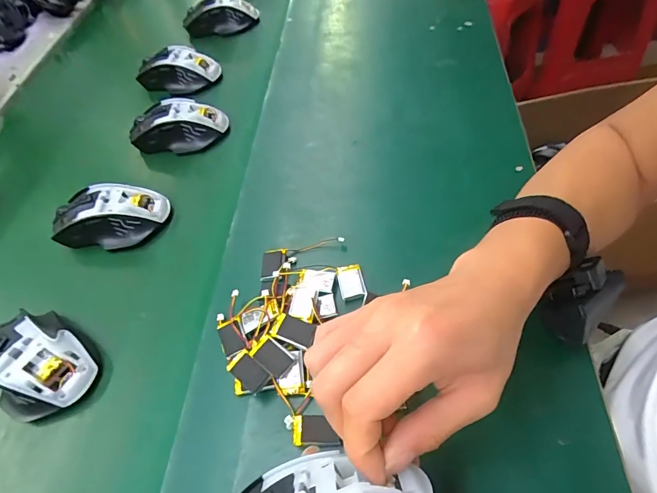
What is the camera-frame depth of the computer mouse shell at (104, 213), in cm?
40.6
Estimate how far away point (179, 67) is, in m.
0.524
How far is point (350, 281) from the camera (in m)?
0.333
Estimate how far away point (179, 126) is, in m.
0.461
